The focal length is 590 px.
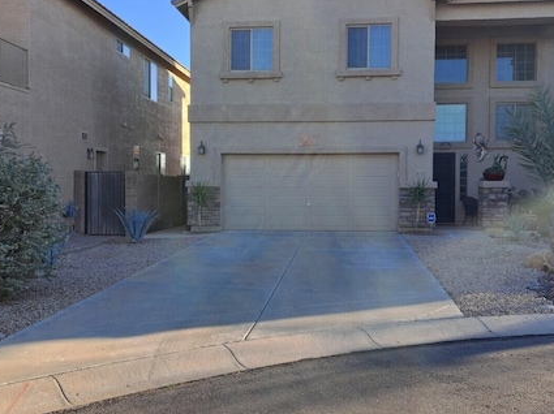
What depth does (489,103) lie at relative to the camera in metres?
18.6

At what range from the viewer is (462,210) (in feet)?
60.9

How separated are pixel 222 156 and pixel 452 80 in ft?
26.3

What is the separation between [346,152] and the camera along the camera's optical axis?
53.7 ft

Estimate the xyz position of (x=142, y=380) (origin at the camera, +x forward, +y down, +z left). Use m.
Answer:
(5.25, 1.52, 1.17)

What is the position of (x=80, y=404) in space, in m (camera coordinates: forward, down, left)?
(4.81, 1.58, 1.58)

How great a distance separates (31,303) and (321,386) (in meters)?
4.48

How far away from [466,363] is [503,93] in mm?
14908

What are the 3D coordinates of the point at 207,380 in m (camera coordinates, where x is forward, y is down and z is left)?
(5.30, 1.54, 0.61)

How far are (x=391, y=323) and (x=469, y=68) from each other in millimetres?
14003

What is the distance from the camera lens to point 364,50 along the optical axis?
53.5ft

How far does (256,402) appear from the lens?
4762 millimetres

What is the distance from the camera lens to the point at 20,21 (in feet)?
47.7

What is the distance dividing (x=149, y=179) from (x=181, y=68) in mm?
11835

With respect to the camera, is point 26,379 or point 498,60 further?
point 498,60

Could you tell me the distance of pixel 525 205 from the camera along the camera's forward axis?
17.1 m

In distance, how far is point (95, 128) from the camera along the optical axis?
18744 mm

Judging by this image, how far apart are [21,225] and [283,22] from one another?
10.7m

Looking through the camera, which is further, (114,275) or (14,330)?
(114,275)

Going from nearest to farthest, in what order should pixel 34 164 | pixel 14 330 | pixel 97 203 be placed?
pixel 14 330
pixel 34 164
pixel 97 203

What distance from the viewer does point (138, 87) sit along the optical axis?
22.5m

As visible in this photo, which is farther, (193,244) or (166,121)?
(166,121)

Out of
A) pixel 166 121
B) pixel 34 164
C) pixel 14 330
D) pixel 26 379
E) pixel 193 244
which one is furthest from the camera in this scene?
pixel 166 121
